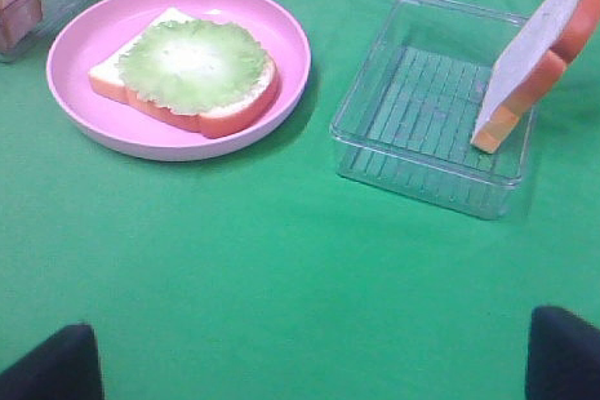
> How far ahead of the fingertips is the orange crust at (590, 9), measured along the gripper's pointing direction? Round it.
32 cm.
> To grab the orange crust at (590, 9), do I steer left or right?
Right.
